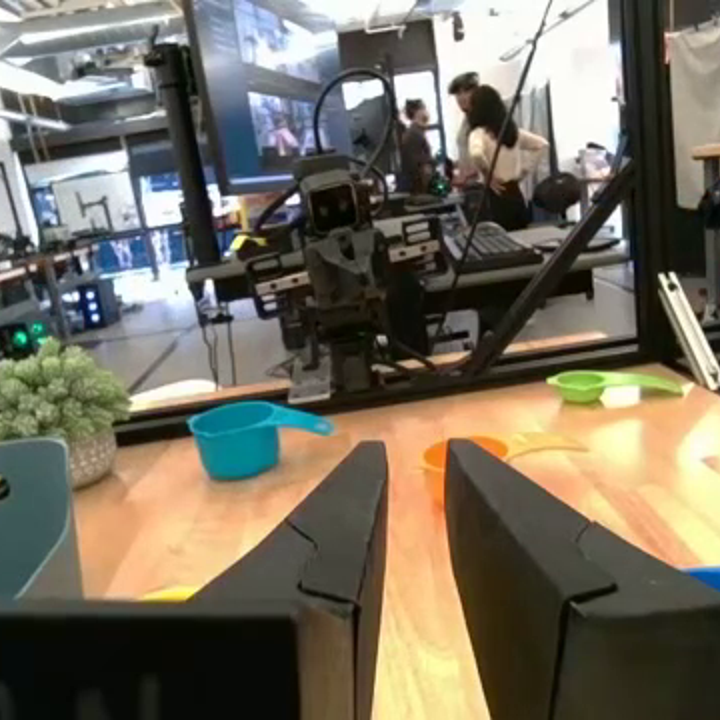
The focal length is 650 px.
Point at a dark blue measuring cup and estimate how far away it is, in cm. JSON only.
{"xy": [237, 429], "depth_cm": 67.5}
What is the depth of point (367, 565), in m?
0.07
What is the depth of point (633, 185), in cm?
73.5
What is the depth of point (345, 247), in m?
0.57
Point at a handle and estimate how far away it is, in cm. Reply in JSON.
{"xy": [289, 419], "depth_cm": 62.3}
